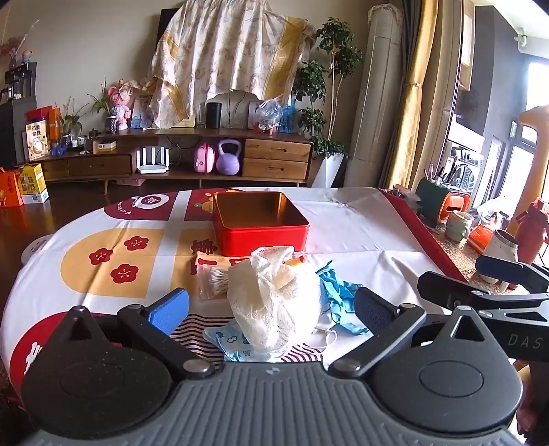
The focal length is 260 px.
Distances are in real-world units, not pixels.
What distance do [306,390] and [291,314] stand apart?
0.263 m

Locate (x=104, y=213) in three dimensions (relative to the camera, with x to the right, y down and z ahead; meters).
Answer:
(-0.427, -0.038, 0.557)

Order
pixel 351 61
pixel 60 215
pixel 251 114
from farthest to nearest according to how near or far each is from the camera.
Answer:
pixel 251 114 > pixel 351 61 > pixel 60 215

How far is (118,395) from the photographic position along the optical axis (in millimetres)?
42

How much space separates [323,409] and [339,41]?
6.714 feet

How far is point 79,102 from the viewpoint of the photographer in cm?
149.4

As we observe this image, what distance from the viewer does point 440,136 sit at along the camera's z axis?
1.525 meters

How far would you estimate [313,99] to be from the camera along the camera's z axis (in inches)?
71.03

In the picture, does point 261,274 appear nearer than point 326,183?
Yes

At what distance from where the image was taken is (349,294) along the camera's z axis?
0.398 meters

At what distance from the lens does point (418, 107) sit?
1507 millimetres

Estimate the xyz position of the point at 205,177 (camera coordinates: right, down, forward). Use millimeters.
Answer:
(-474, -365, 1780)

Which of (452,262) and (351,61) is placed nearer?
(452,262)

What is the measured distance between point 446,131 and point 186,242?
1905 millimetres

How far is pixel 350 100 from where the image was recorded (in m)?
1.823

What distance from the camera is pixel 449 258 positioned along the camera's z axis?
20.88 inches

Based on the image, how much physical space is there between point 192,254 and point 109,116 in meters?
1.697

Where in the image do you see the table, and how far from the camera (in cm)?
[360, 223], 68.3 cm
